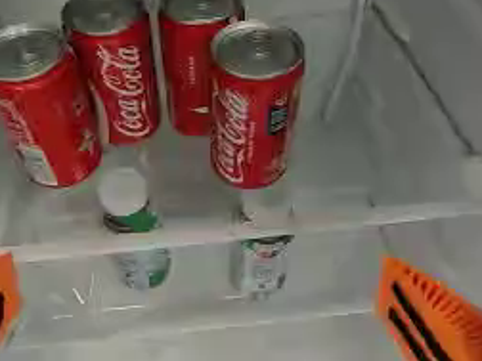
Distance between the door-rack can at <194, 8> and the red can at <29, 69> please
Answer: Approx. 11 centimetres.
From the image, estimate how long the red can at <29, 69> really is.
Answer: Approx. 11 centimetres.
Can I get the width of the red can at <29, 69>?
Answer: Approx. 5 centimetres.
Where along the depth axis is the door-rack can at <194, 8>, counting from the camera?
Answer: Approx. 29 centimetres.
